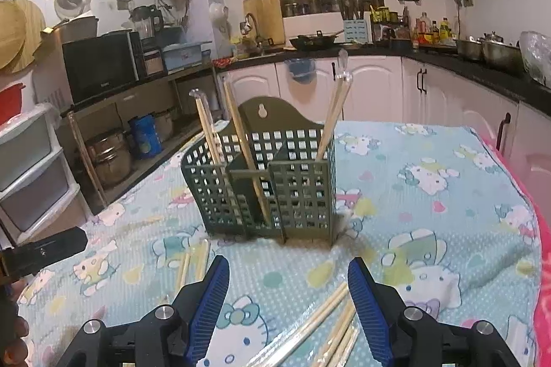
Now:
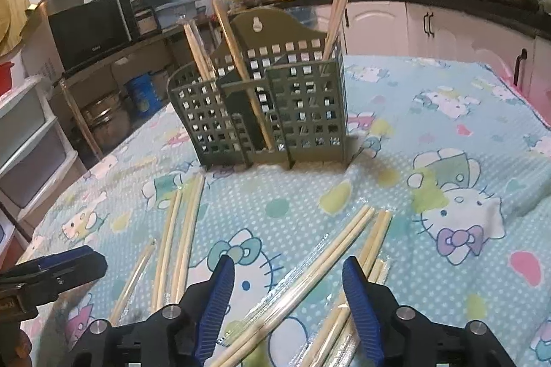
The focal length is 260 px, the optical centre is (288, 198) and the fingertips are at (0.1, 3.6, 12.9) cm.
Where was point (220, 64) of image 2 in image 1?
[227, 142]
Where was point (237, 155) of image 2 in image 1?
[239, 228]
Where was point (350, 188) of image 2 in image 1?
[333, 266]
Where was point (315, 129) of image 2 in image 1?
[306, 214]
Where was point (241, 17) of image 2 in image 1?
[249, 100]
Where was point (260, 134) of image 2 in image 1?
[260, 211]
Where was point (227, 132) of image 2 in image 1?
[231, 208]
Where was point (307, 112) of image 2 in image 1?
[301, 200]
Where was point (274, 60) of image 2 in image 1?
[275, 146]
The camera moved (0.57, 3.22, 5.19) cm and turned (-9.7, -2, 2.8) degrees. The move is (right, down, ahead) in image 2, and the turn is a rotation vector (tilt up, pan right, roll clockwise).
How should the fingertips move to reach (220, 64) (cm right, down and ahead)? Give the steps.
Match in image 1: (227, 142)
Lens distortion: too large to triangulate
Depth by eye: about 27.5 cm
Right of the camera: about -8.2 cm
Down from the camera: about -16.2 cm
Offset = (right, down, depth) - fingertips = (-8.2, -16.2, 27.5) - (0.1, 3.6, 12.9) = (-8.3, -19.8, 14.6) cm
Would the fingertips close on that exact spot? no
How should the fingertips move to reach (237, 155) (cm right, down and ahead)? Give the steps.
Match in image 1: (239, 228)
Lens distortion: small
With the camera's turn undone = (239, 228) rotated by (9.7, 2, -2.8) degrees = (249, 186)
Shift in y = 186 - 155 = 31 px
Pixels from centre = 186 - 198 = -12 px
Depth = (focal length * move down - pixels from centre * move ahead) / shift = (260 * 3.22 - (-12) * 5.19) / 31 = (837.2 - (-62.28)) / 31 = 899.48 / 31 = 29.0 cm
Right of the camera: about -5.8 cm
Down from the camera: about -4.9 cm
Offset = (right, down, depth) - fingertips = (-5.8, -4.9, 29.0) - (0.1, 3.6, 12.9) = (-5.9, -8.5, 16.1) cm
Would the fingertips close on that exact spot? no
